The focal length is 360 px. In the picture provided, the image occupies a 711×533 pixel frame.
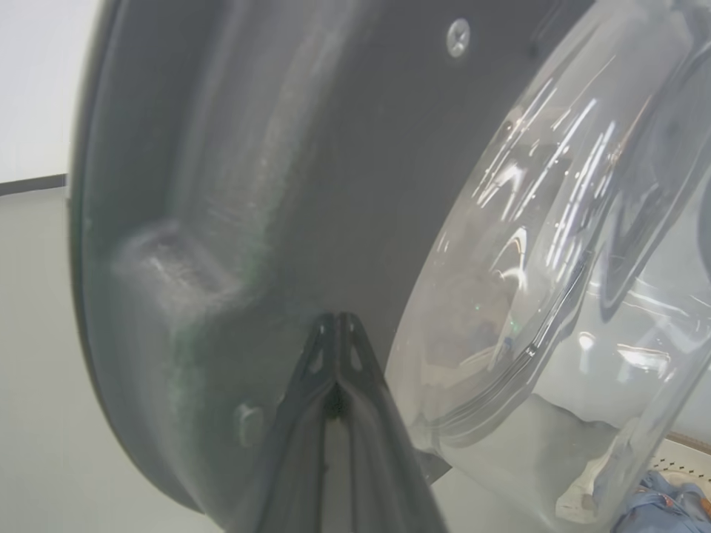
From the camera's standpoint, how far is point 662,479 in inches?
19.98

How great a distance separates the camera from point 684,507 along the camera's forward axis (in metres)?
0.456

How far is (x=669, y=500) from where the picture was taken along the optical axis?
456 millimetres

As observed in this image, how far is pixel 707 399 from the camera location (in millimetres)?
482
